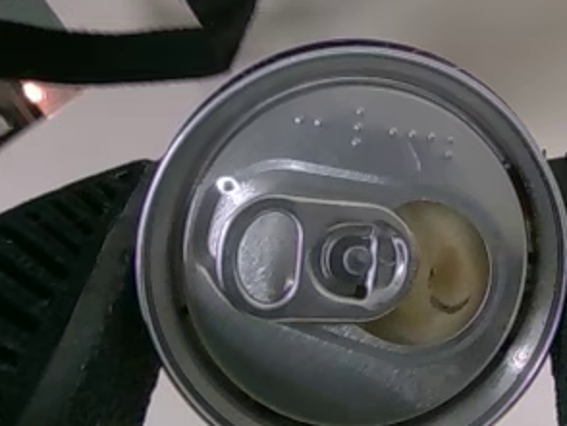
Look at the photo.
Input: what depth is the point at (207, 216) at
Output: about 103 mm
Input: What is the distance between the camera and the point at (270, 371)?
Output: about 101 mm
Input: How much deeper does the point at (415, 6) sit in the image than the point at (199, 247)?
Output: about 250 mm
